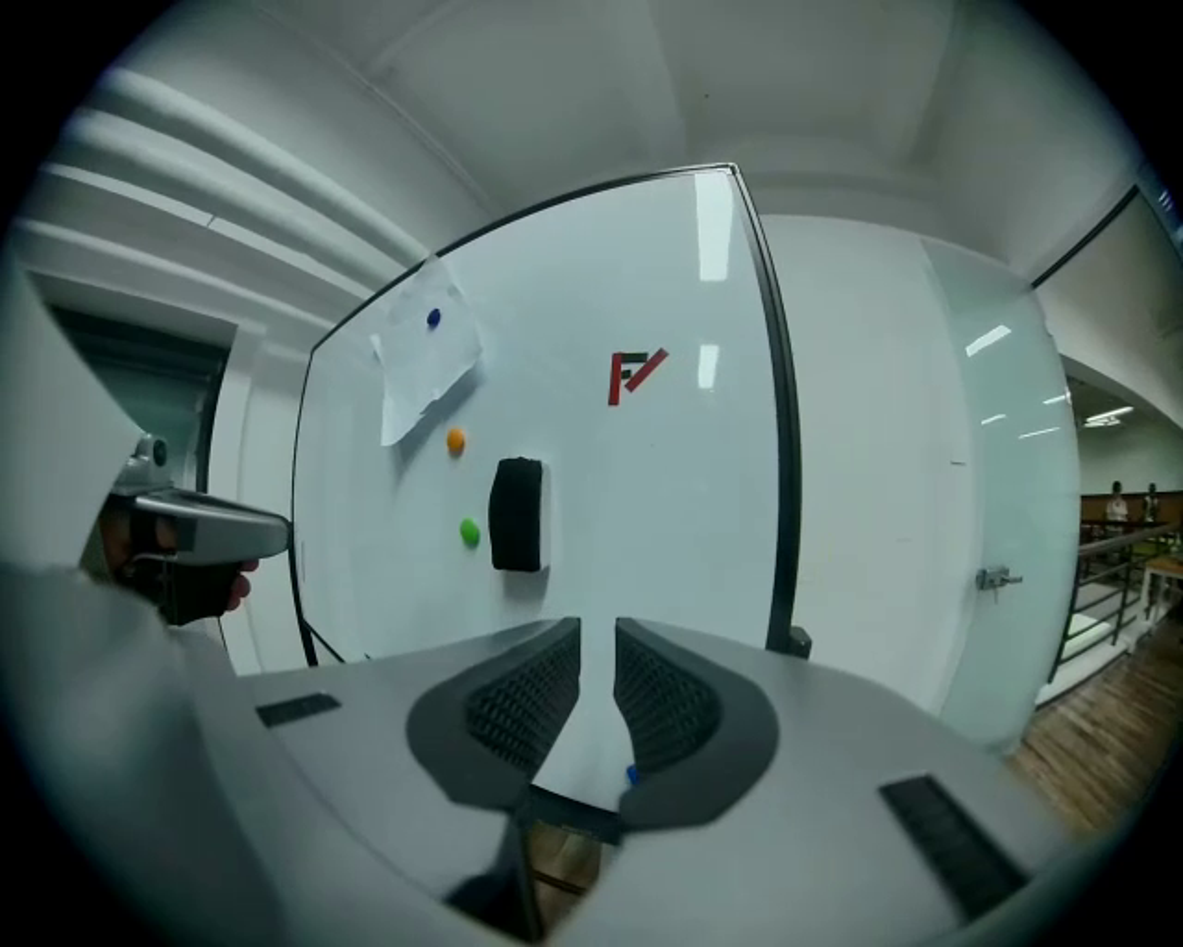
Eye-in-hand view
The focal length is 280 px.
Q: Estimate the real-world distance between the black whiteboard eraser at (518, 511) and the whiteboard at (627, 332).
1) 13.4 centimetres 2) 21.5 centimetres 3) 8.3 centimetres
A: 2
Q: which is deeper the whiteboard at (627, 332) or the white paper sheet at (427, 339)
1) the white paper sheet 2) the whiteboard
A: 1
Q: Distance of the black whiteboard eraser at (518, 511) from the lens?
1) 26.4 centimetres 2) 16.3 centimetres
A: 1
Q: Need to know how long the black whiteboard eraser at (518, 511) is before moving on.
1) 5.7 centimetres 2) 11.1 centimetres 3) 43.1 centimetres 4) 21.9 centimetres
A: 2
